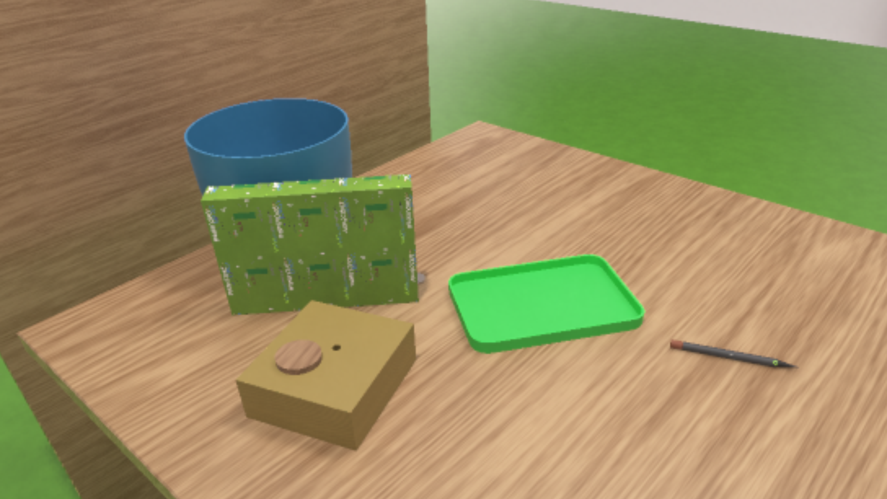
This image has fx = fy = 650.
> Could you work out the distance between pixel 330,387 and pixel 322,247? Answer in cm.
Around 20cm.
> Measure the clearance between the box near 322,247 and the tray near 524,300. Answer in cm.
Around 4cm.
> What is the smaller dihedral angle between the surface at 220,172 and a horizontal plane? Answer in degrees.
Around 89 deg.
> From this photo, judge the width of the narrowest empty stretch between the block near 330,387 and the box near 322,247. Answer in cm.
Around 5cm.
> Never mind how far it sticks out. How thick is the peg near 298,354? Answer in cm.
Around 5cm.
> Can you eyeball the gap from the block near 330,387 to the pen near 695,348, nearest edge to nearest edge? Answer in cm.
Around 28cm.
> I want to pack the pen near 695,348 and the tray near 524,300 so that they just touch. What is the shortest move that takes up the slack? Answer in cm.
Around 4cm.
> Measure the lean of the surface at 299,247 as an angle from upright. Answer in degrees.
Around 0 deg.
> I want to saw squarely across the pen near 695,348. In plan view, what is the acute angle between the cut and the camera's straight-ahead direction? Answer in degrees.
Around 20 deg.
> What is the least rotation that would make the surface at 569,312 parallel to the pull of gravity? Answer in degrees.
Around 90 deg.
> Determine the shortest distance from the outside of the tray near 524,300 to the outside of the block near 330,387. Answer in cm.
Around 6cm.
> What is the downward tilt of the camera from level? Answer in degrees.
Around 31 deg.
